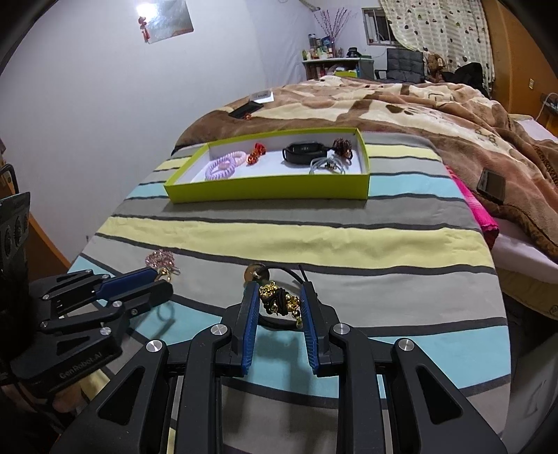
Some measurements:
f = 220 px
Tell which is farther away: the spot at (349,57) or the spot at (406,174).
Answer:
spot at (349,57)
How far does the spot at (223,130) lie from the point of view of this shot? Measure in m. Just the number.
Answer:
0.728
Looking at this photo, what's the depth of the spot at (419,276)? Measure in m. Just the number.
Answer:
0.144
